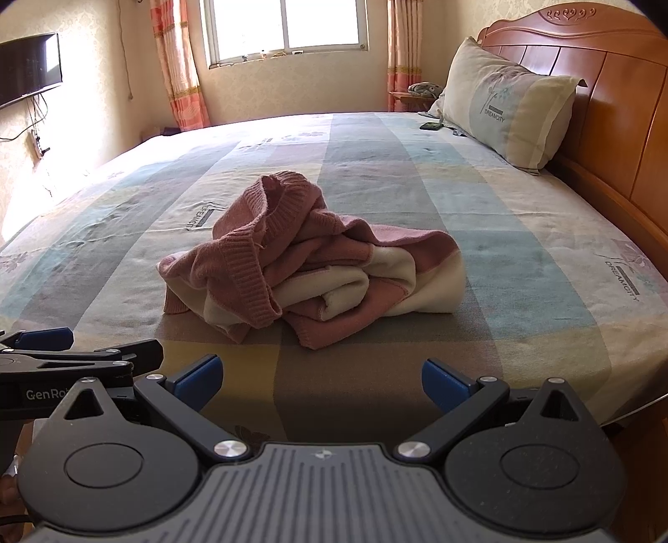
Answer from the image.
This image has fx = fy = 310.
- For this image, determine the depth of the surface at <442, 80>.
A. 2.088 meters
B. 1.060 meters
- A
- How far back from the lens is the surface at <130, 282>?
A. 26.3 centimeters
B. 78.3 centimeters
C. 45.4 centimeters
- C
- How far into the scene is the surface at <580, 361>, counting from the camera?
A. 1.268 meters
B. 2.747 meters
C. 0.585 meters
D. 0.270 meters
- D
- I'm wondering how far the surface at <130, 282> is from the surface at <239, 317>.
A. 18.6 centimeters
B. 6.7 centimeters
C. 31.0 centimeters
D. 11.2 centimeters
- C
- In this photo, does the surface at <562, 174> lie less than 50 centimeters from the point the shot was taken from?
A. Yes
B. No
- B
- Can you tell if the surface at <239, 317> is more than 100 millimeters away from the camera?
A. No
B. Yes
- B
